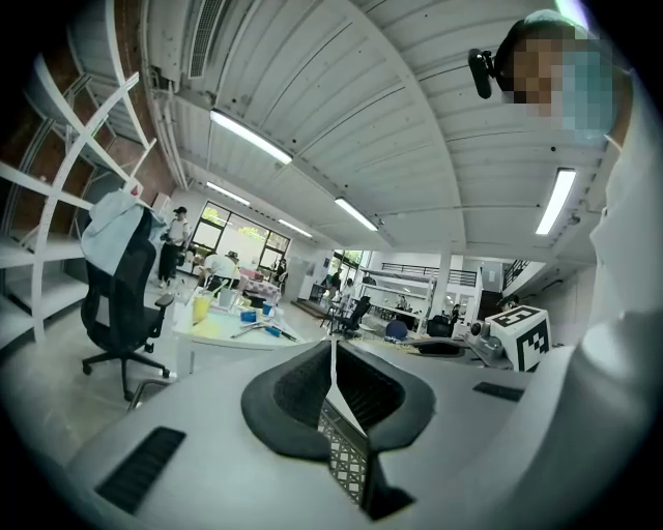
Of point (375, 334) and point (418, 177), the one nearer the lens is point (418, 177).
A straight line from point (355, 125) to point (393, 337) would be 3.37 m long.
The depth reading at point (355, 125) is 1.47 m.
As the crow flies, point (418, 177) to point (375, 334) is 3.21 m.
